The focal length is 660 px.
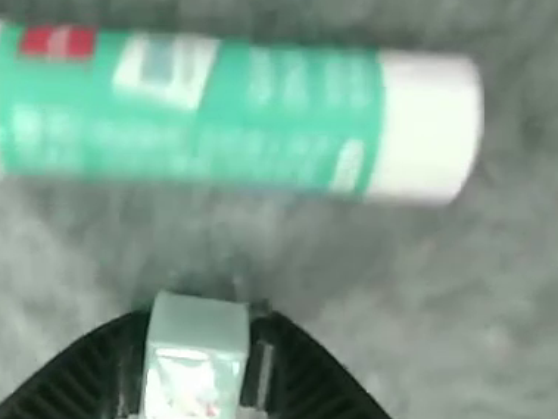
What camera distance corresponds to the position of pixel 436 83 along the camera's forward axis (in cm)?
9.4

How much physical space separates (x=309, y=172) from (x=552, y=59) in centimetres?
4.3

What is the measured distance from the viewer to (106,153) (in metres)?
0.088

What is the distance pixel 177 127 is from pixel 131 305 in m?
0.047

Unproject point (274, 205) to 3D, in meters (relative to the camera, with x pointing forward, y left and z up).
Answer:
(0.114, 0.001, 0.001)

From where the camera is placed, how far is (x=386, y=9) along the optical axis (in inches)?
3.90

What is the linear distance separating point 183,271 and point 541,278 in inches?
2.59

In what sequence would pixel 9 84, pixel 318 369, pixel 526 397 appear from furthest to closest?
1. pixel 526 397
2. pixel 318 369
3. pixel 9 84

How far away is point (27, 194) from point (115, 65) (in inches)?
1.35

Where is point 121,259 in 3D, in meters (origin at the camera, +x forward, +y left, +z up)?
(0.116, 0.028, -0.009)

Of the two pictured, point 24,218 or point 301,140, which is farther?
point 24,218

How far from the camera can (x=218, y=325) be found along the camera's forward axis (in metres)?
0.113

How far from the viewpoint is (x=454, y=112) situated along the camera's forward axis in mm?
93

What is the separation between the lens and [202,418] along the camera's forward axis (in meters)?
0.115

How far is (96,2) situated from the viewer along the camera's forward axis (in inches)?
3.75

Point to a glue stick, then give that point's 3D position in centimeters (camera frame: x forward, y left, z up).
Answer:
(145, 108), at (8.6, 1.8, 1.3)

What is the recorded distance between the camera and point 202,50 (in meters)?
0.090

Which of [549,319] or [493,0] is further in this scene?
[549,319]
